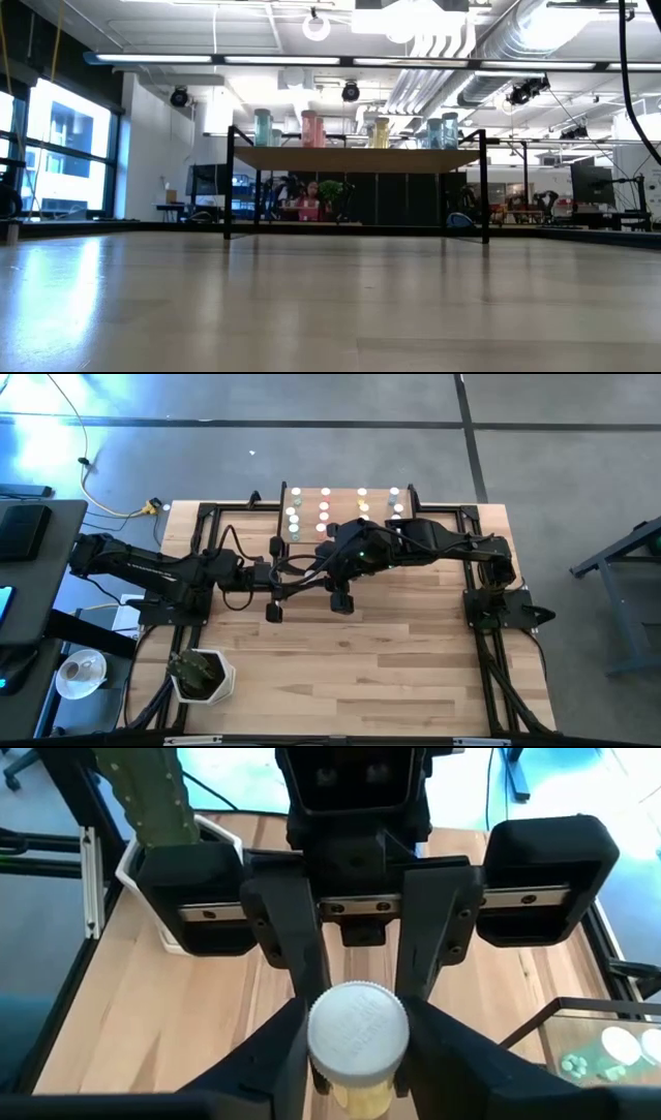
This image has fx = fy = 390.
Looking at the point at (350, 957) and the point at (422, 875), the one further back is the point at (350, 957).
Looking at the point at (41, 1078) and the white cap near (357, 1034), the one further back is the point at (41, 1078).
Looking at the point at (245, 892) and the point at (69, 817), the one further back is the point at (69, 817).
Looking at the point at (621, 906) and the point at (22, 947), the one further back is the point at (621, 906).
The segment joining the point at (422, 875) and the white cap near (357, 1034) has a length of 8.3 cm.
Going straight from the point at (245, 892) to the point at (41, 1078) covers 43.9 cm.
